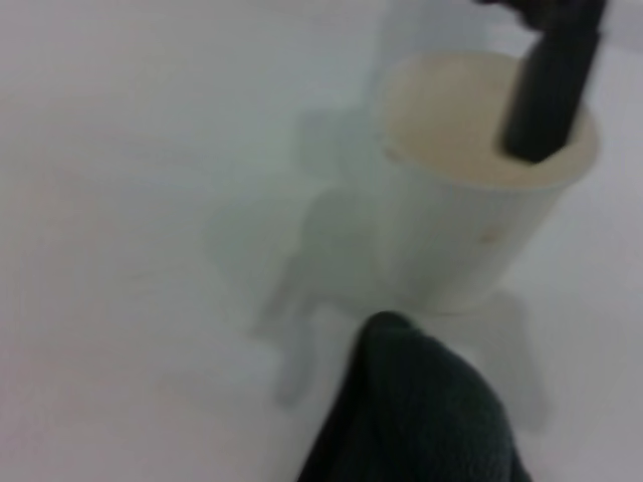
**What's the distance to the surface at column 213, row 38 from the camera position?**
Around 34.6 centimetres

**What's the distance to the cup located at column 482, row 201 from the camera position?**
Around 18.4 centimetres

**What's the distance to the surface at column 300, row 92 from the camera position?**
Around 32.3 centimetres

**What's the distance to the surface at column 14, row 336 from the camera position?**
Around 22.4 centimetres

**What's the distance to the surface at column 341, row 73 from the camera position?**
Around 33.6 centimetres

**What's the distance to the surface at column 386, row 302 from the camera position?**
Around 24.5 centimetres

